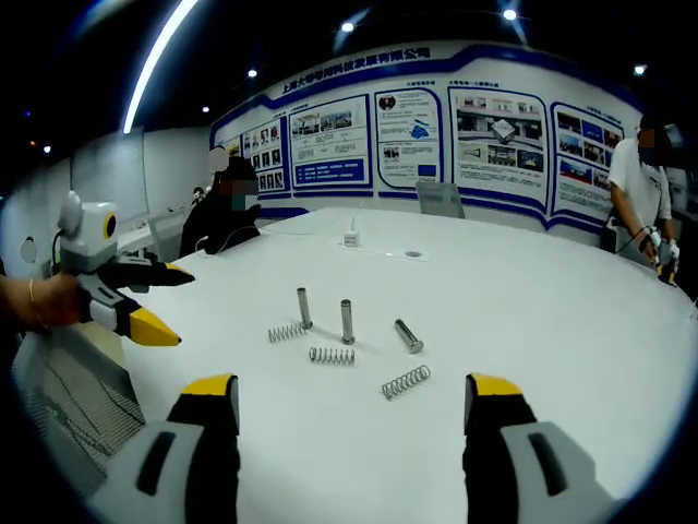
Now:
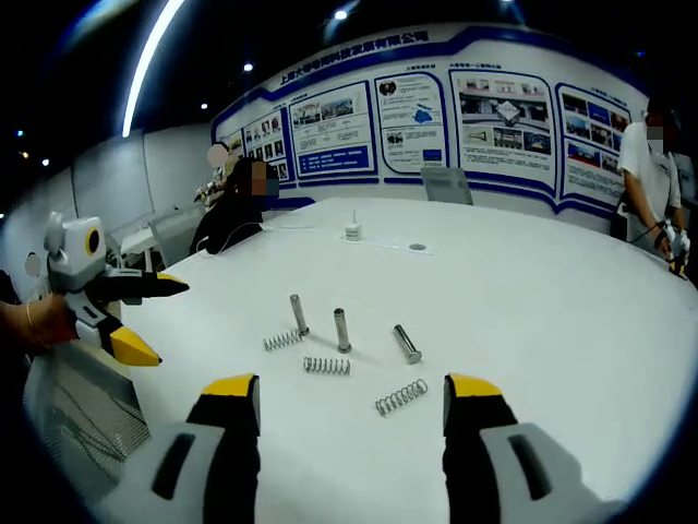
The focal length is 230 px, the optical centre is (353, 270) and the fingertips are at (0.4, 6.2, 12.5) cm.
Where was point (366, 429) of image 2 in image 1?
[372, 413]
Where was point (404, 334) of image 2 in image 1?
[405, 327]
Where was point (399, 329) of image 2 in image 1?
[400, 323]
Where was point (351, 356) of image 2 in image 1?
[355, 347]
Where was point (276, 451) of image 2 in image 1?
[280, 438]
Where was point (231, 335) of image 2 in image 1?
[235, 328]
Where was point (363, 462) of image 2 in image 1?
[371, 444]
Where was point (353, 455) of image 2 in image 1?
[361, 438]
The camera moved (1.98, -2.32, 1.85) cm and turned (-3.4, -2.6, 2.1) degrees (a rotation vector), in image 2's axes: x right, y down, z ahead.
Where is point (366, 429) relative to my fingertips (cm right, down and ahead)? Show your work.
Same point in image 1: (372, 413)
Lens distortion: too large to triangulate
Depth ≈ 17.1 cm
Right of the camera ≈ 1.2 cm
Down from the camera ≈ 14.4 cm
From the fingertips = (right, down, depth) - fingertips = (1.2, 14.4, 17.1) - (0.4, 6.2, 12.5) = (0.8, 8.2, 4.6) cm
Would the fingertips close on that exact spot? no
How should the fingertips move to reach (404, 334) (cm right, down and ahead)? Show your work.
Same point in image 1: (405, 327)
Lens distortion: small
Without the rotation = (405, 327) rotated by (3.4, 2.6, -2.1) degrees = (417, 311)
Disparity in y = 311 - 334 = -23 px
Pixels from centre = 311 - 270 = 41 px
Depth = (focal length · move down - pixels from centre · move ahead) / disparity = (230 · (-2.32) - 41 · 1.85) / (-23) = (-533.6 - 75.85) / (-23) = -609.45 / (-23) = 26.5 cm
Right of the camera ≈ 6.1 cm
Down from the camera ≈ 7.8 cm
From the fingertips = (right, down, depth) - fingertips = (6.1, 7.8, 26.5) - (0.4, 6.2, 12.5) = (5.7, 1.6, 14.0) cm
Would the fingertips close on that exact spot? no
